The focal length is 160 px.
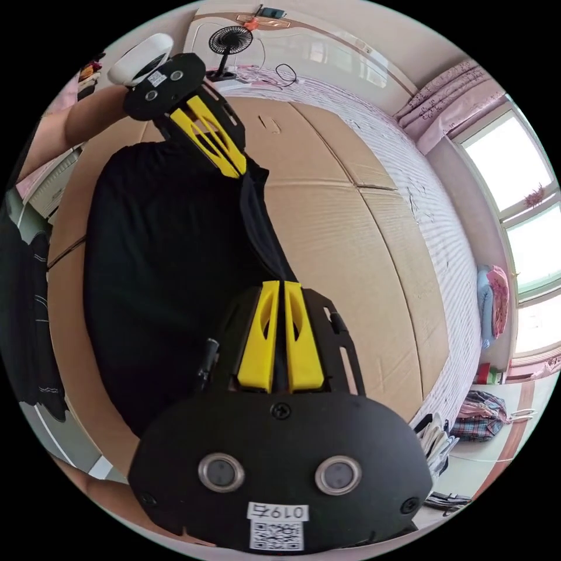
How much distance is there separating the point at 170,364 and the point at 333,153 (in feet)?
2.322

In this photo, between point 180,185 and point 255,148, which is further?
point 255,148

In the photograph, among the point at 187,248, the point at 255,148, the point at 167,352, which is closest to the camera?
the point at 167,352

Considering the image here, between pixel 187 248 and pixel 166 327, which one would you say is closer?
pixel 166 327

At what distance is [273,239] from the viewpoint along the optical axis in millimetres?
290

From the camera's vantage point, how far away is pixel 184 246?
0.759ft

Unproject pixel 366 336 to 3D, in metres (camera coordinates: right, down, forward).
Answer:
(0.188, 0.119, 0.328)

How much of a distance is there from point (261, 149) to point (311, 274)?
36.0 centimetres

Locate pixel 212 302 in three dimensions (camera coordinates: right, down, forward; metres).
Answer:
(-0.105, 0.028, 0.232)

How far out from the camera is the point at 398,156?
2.545ft

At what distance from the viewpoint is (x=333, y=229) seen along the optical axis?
35.7 centimetres

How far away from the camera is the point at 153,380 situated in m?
0.175

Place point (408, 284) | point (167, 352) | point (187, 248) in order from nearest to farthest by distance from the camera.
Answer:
point (167, 352), point (187, 248), point (408, 284)

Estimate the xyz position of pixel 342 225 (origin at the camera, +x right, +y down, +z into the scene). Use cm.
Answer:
(14.5, -14.1, 36.9)

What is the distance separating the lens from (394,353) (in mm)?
350

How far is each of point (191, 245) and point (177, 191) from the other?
0.123 metres

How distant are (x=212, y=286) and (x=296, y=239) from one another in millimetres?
181

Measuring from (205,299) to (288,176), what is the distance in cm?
33.8

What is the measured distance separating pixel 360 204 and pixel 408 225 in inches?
10.28

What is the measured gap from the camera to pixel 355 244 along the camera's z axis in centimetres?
37.0

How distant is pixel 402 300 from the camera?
396 mm

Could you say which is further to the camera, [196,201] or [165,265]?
[196,201]

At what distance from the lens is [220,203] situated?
26.6 centimetres
